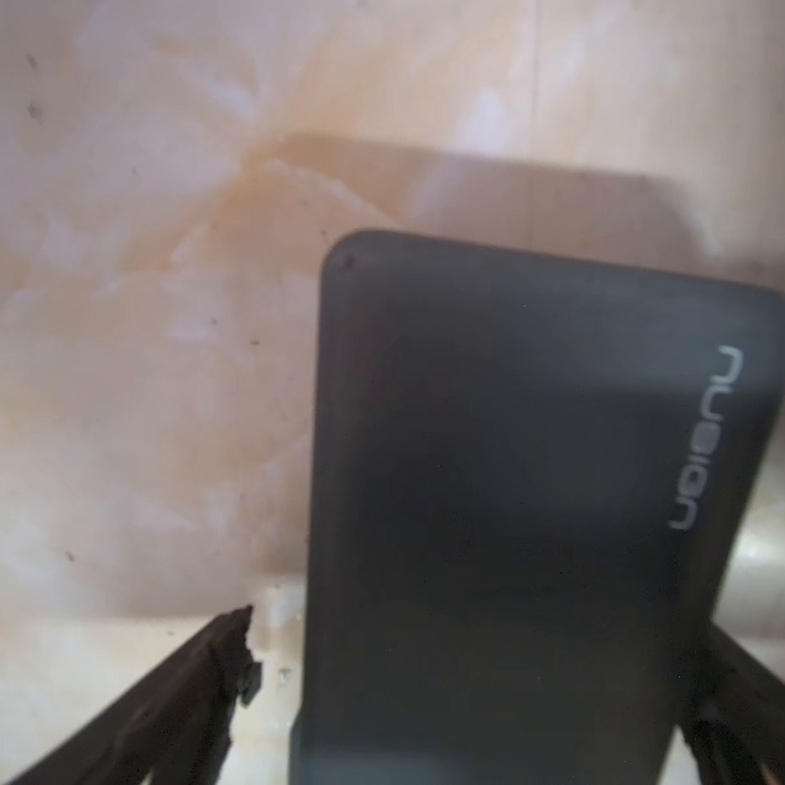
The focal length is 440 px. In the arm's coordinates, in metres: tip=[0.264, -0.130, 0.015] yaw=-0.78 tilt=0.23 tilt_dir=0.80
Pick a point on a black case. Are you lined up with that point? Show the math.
Black case: pixel (555, 636)
Spot straight below the gripper: (456, 637)
Error right in the image ≈ 0.017 m
Error up in the image ≈ 0.017 m
Image right, in the arm's axes = (cos(yaw), sin(yaw)) = (cos(-0.78), sin(-0.78)) = (0.711, -0.703)
Image up, in the arm's axes = (-sin(yaw), cos(yaw)) = (0.703, 0.711)
Move = error right × image right + error up × image up = 0.017 × (0.711, -0.703) + 0.017 × (0.703, 0.711) = (0.024, 0.000) m
Target = tip + move = (0.264, -0.130) + (0.024, 0.000) = (0.288, -0.130) m
Distance to move = √(0.024² + 0.000²) = 0.024 m
Lined up (within 0.02 m)? 0.024 ≥ 0.02, so no
